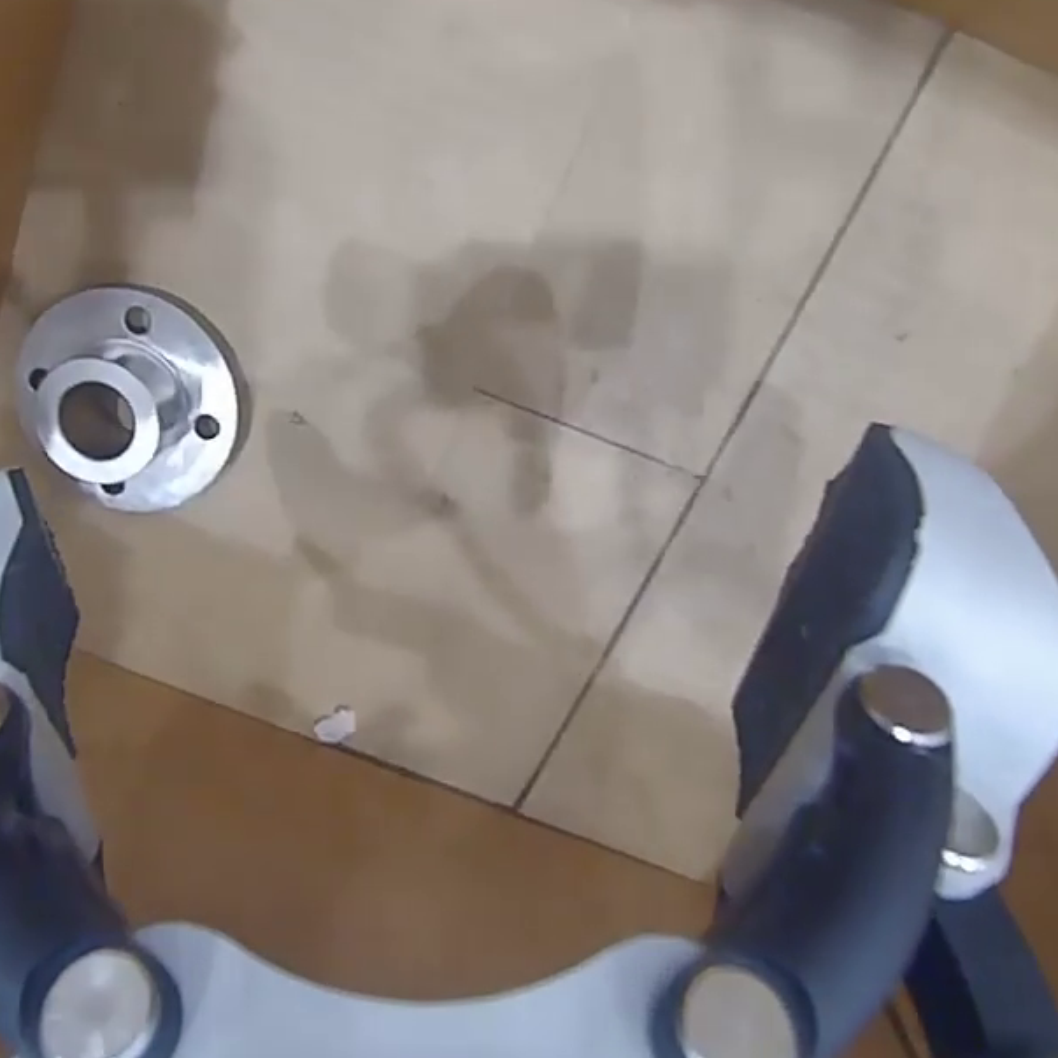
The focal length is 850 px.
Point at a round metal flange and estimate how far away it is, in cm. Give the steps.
Location: (128, 392)
Edges: (46, 310), (214, 478)
Size in the image = sqrt((214 - 46)^2 + (478 - 310)^2) = 238 px
Physical size: about 5.6 cm
Depth = focal length * physical size / size in the image = 850 * 5.6 / 238 = 20.0 cm
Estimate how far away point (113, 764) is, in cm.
20.3
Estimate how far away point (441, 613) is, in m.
0.223
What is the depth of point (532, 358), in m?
0.202
